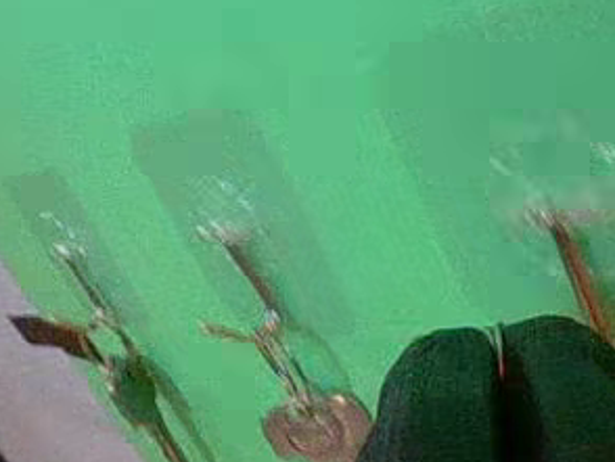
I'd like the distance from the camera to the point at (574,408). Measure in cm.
7.7 cm.
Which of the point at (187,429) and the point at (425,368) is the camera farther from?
The point at (187,429).
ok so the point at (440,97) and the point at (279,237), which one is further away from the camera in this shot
The point at (279,237).
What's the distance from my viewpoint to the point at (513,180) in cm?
10.8 cm.
